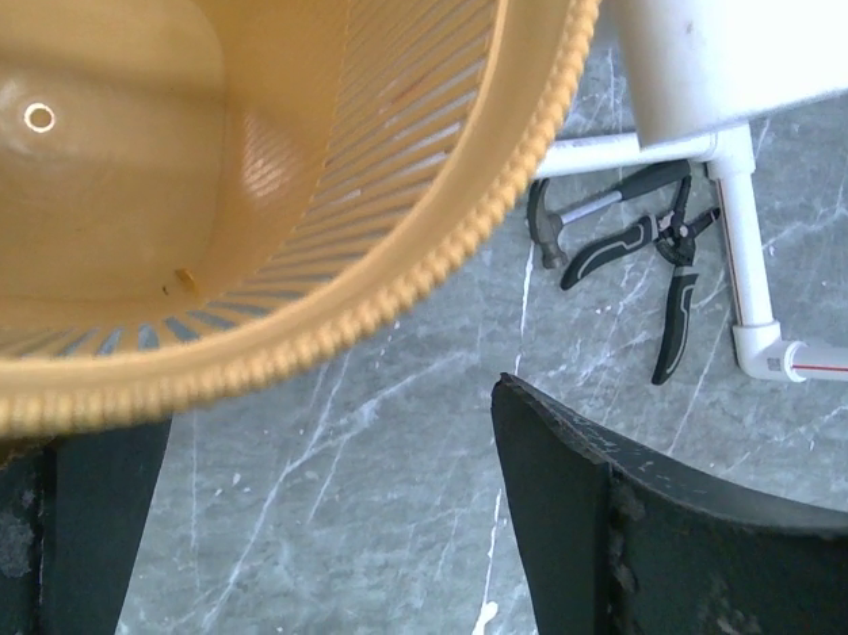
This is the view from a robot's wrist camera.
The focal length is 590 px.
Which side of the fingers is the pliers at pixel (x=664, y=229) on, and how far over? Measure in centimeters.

I'd say 25.7 cm to the right.

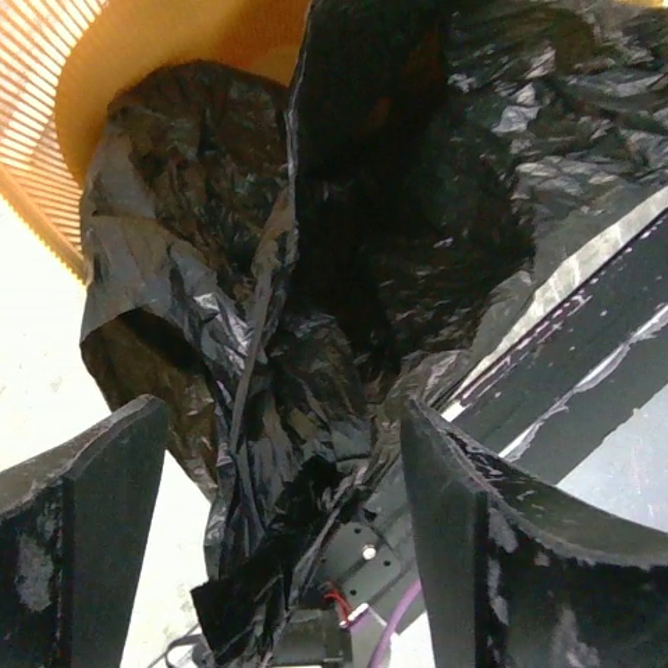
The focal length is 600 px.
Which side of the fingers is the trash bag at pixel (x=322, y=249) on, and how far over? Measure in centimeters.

I'd say 1.1 cm to the right.

